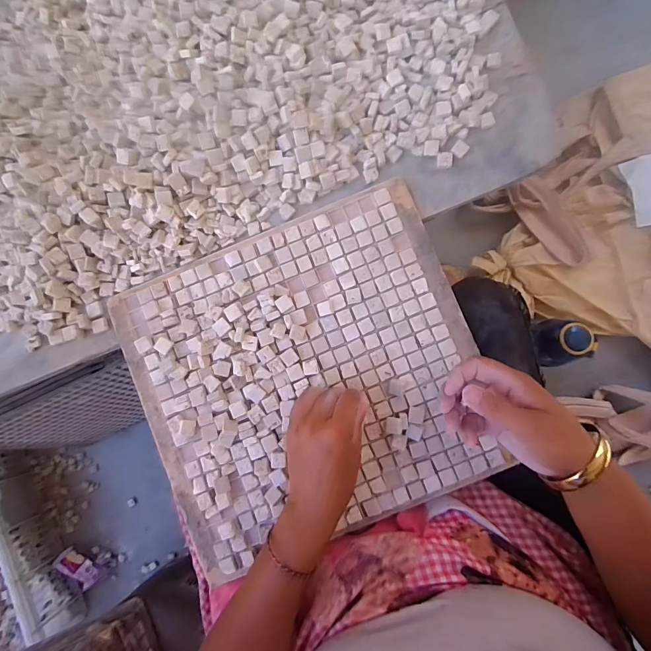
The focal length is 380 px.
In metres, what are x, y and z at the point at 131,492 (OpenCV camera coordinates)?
(-0.448, 0.384, 0.875)

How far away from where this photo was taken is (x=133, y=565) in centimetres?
83.8

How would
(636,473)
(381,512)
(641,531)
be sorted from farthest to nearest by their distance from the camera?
(636,473) > (381,512) > (641,531)

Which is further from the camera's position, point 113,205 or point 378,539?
point 113,205

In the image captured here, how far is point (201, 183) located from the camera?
0.415 m

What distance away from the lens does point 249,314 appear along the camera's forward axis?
1.336ft

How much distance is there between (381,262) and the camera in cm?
40.3

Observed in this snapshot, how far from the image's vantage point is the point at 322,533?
32.2 centimetres

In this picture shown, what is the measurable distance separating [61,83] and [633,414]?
110.7 centimetres

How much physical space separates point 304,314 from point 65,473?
2.748 ft

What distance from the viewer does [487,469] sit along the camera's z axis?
382 mm

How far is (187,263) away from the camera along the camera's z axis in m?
0.424

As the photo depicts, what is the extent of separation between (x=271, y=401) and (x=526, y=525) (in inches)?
10.72

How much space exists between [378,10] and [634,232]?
751 millimetres

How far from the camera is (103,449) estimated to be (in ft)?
2.943

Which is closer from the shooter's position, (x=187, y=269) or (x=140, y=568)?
(x=187, y=269)

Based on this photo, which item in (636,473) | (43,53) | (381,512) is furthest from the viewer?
(636,473)

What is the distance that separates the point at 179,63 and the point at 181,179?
0.406ft

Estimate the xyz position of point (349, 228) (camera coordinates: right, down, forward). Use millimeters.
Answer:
(26, -104, 409)

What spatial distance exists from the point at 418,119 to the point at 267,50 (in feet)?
0.583

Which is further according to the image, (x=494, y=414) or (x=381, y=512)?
(x=381, y=512)

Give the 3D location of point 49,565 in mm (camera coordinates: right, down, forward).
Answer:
(-586, 509, 805)

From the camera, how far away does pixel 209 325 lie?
41.2 cm
